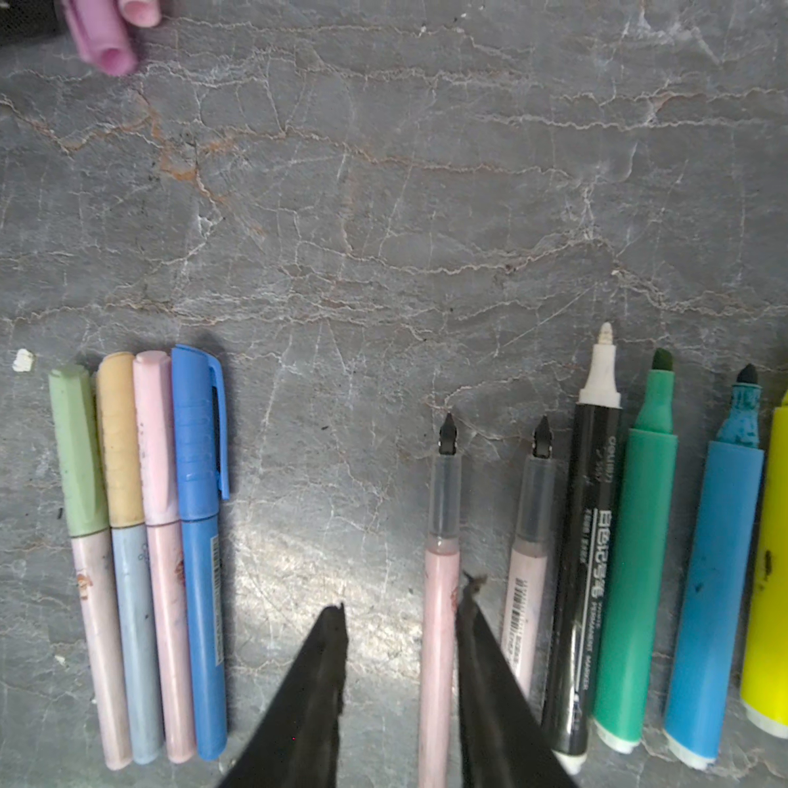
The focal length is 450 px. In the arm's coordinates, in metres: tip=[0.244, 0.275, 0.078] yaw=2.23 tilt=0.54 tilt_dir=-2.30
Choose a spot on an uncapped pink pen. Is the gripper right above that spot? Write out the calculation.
Uncapped pink pen: pixel (438, 614)
Going straight down, the gripper lands at: (410, 539)
Error right in the image: about 0.010 m
Error up in the image: about -0.022 m
Image right, in the arm's axes = (cos(yaw), sin(yaw)) = (cos(2.23), sin(2.23)) = (-0.612, 0.790)
Image up, in the arm's axes = (-sin(yaw), cos(yaw)) = (-0.790, -0.612)
Move = error right * image right + error up * image up = 0.010 * (-0.612, 0.790) + (-0.022) * (-0.790, -0.612) = (0.011, 0.021) m
New position = tip + move = (0.244, 0.275) + (0.011, 0.021) = (0.255, 0.296) m
Length of the move = sqrt(0.011^2 + 0.021^2) = 0.024 m
Lined up (within 0.02 m)? 0.024 >= 0.02, so no
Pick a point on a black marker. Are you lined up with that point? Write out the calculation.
Black marker: pixel (586, 546)
Going straight down, the gripper lands at: (410, 539)
Error right in the image: about 0.057 m
Error up in the image: about 0.003 m
Image right, in the arm's axes = (cos(yaw), sin(yaw)) = (cos(2.23), sin(2.23)) = (-0.612, 0.790)
Image up, in the arm's axes = (-sin(yaw), cos(yaw)) = (-0.790, -0.612)
Move = error right * image right + error up * image up = 0.057 * (-0.612, 0.790) + 0.003 * (-0.790, -0.612) = (-0.037, 0.043) m
New position = tip + move = (0.244, 0.275) + (-0.037, 0.043) = (0.207, 0.318) m
Length of the move = sqrt((-0.037)^2 + 0.043^2) = 0.057 m
Lined up (within 0.02 m)? 0.057 >= 0.02, so no
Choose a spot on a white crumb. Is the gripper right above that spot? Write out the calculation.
White crumb: pixel (23, 360)
Going straight down, the gripper lands at: (410, 539)
Error right in the image: about -0.151 m
Error up in the image: about 0.061 m
Image right, in the arm's axes = (cos(yaw), sin(yaw)) = (cos(2.23), sin(2.23)) = (-0.612, 0.790)
Image up, in the arm's axes = (-sin(yaw), cos(yaw)) = (-0.790, -0.612)
Move = error right * image right + error up * image up = -0.151 * (-0.612, 0.790) + 0.061 * (-0.790, -0.612) = (0.044, -0.157) m
New position = tip + move = (0.244, 0.275) + (0.044, -0.157) = (0.288, 0.118) m
Length of the move = sqrt(0.044^2 + (-0.157)^2) = 0.163 m
Lined up (within 0.02 m)? 0.163 >= 0.02, so no
